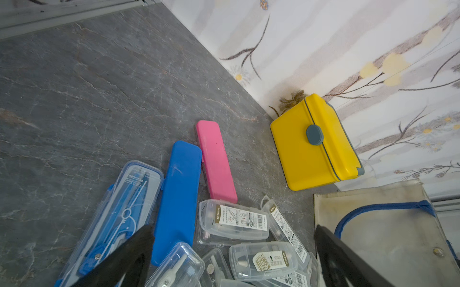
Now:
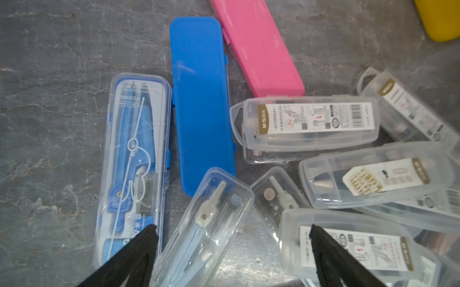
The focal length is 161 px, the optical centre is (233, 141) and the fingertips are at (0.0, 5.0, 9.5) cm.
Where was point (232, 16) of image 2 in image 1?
[208, 149]
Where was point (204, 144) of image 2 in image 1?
[176, 223]
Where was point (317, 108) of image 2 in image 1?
[243, 213]
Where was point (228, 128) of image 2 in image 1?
[194, 215]
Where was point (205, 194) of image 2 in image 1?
[169, 264]
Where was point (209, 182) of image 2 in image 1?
[174, 254]
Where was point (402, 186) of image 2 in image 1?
[278, 266]
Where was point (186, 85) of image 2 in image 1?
[176, 180]
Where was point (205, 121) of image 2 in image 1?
[181, 207]
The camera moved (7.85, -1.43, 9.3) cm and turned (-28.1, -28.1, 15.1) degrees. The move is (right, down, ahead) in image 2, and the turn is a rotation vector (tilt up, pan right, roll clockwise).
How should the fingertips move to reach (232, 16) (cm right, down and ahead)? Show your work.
Same point in image 1: (208, 149)
Lens distortion: small
Corrected for the turn = (208, 149) rotated by (28.1, 28.1, -15.1) degrees = (283, 58)
Parallax in x = 283 − 232 = 51 px
Pixels from centre = 283 − 233 = 50 px
Depth = (focal length × move right − pixels from centre × move ahead) ÷ parallax = (161 × 7.85 − 50 × 9.3) ÷ 51 = (1263.85 − 465) ÷ 51 = 798.85 ÷ 51 = 15.7 cm
Right of the camera ≈ -0.1 cm
Down from the camera ≈ -11.5 cm
From the fingertips = (right, down, depth) − fingertips = (-0.1, -11.5, 15.7) − (0.0, 5.0, 9.5) = (-0.1, -16.5, 6.2) cm
Between the fingers? no
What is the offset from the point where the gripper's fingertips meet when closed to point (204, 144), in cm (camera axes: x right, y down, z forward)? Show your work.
Same point in image 1: (176, 223)
Lens distortion: small
Corrected for the turn = (176, 223) rotated by (28.1, 28.1, -15.1) degrees = (270, 137)
Parallax in x = 270 − 204 = 66 px
Pixels from centre = 270 − 233 = 37 px
Depth = (focal length × move right − pixels from centre × move ahead) ÷ parallax = (161 × 7.85 − 37 × 9.3) ÷ 66 = (1263.85 − 344.1) ÷ 66 = 919.75 ÷ 66 = 13.9 cm
Right of the camera = (x − centre x) × depth ÷ focal length = (204 − 233) × 13.9 ÷ 161 = -2.5 cm
Down from the camera = (y − centre y) × depth ÷ focal length = (144 − 141) × 13.9 ÷ 161 = 0.3 cm
From the fingertips = (right, down, depth) − fingertips = (-2.5, 0.3, 13.9) − (0.0, 5.0, 9.5) = (-2.5, -4.7, 4.4) cm
Between the fingers? no
